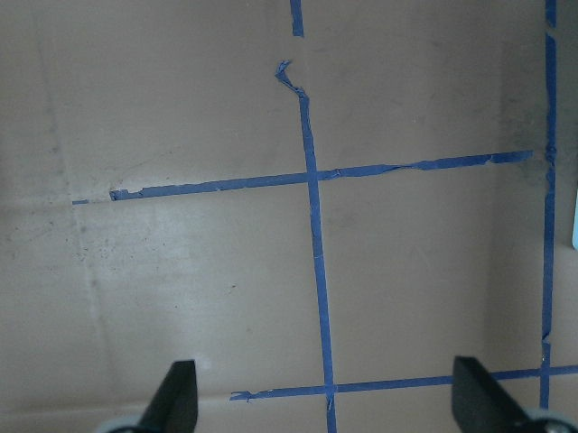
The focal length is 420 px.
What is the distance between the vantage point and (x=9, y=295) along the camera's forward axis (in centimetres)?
45.8

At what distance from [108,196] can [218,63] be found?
0.177 metres

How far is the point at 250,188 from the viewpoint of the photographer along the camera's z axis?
429 mm

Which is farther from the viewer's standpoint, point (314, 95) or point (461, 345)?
point (461, 345)

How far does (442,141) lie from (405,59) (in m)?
0.088

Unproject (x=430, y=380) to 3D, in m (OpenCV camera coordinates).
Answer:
(0.152, 0.187, 0.467)

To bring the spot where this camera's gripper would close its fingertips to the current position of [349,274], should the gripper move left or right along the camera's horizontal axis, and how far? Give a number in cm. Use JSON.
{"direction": "right", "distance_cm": 4.8}

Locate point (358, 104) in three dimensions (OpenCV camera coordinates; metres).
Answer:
(0.063, -0.108, 0.410)

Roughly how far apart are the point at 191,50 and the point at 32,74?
16.0 centimetres

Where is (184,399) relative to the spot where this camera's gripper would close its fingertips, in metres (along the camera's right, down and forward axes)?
(-0.045, -0.002, -0.030)

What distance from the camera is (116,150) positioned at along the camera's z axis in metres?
0.424

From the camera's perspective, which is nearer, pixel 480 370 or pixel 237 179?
pixel 480 370

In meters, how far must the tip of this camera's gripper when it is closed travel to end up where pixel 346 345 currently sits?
0.316

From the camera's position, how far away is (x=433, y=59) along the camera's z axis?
40.0cm

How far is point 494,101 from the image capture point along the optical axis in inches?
16.00

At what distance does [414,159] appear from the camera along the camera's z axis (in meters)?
0.419

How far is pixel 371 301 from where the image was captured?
0.450 meters

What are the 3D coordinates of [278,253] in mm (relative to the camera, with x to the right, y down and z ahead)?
(-17, 43, 442)

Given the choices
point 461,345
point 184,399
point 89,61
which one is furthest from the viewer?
point 461,345

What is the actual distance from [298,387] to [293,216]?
0.197 m

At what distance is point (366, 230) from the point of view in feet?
1.426

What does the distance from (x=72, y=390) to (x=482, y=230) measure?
0.490 m

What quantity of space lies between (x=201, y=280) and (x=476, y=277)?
0.293 metres

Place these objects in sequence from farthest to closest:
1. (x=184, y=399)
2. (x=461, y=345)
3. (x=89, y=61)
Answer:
(x=461, y=345)
(x=89, y=61)
(x=184, y=399)

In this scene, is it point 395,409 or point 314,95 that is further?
point 395,409

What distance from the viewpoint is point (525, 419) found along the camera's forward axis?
0.111 metres

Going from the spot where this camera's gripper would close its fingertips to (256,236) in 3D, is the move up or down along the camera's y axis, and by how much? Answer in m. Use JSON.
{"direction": "up", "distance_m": 0.036}
